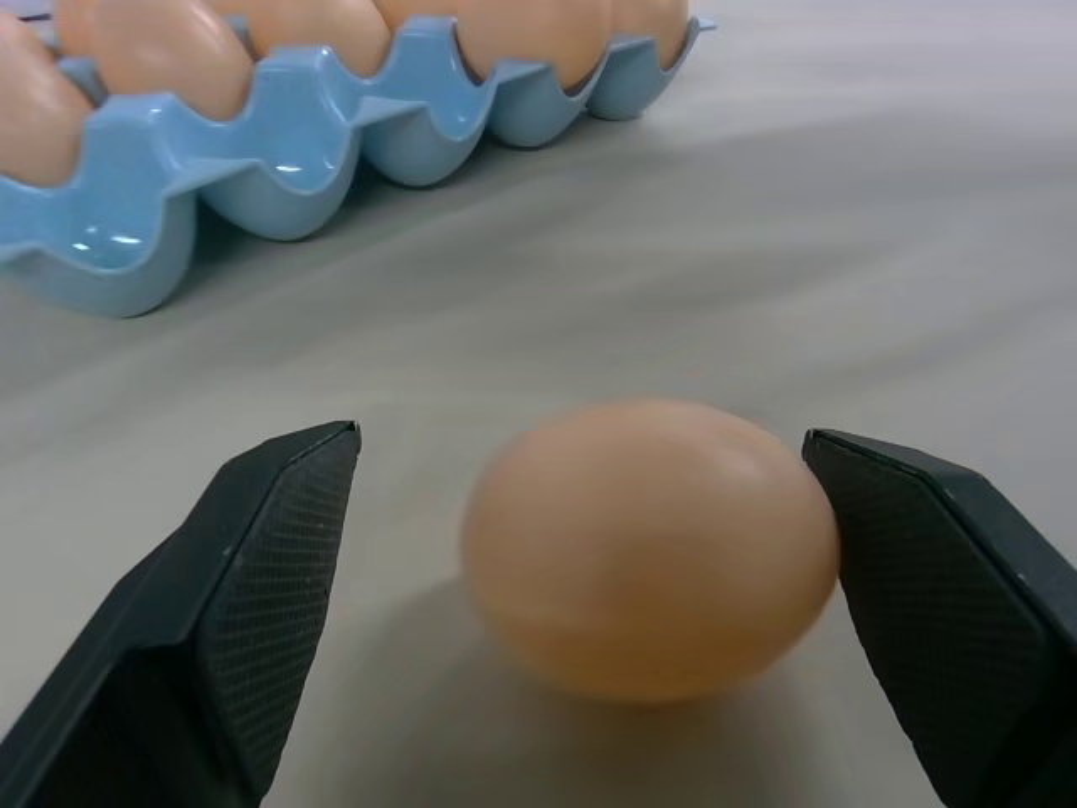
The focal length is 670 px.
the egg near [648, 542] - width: 5 cm
